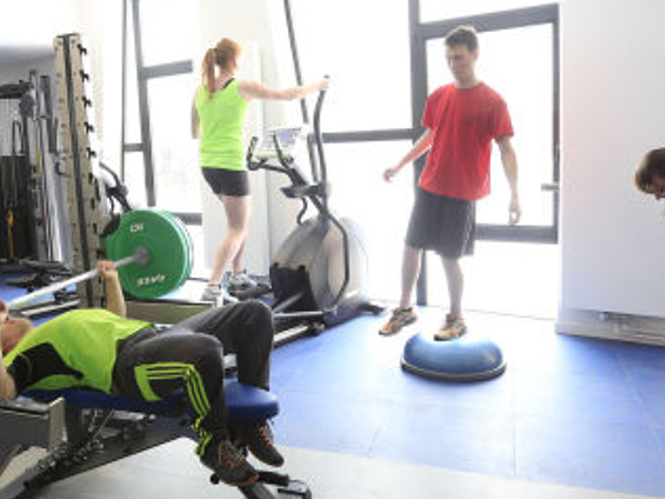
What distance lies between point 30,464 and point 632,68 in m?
3.25

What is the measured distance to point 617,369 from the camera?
3315 millimetres

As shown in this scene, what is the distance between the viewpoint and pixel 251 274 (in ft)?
15.9

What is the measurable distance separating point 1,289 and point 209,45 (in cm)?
251

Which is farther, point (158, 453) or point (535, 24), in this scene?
point (535, 24)

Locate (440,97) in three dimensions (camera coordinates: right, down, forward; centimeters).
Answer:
(56, -80, 355)

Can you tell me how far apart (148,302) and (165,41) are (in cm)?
349

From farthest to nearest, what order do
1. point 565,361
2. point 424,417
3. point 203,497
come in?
point 565,361, point 424,417, point 203,497

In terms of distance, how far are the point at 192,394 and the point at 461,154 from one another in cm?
221

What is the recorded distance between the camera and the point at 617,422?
9.00 feet

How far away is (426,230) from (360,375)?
2.90 ft

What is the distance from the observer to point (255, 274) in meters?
4.84

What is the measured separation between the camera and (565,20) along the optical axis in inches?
138

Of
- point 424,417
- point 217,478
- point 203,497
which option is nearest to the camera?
point 217,478

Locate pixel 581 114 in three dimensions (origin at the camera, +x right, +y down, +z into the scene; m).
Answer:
(1.28, -0.70, 3.55)

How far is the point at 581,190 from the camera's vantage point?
364 centimetres

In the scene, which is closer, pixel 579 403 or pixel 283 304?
pixel 579 403

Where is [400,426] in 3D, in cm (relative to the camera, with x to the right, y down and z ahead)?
(26, 69, 268)

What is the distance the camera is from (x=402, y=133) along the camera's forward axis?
4.50 metres

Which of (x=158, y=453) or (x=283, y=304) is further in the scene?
(x=283, y=304)

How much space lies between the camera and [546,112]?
409cm

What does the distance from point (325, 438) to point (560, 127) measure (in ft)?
6.97

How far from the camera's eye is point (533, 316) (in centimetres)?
416
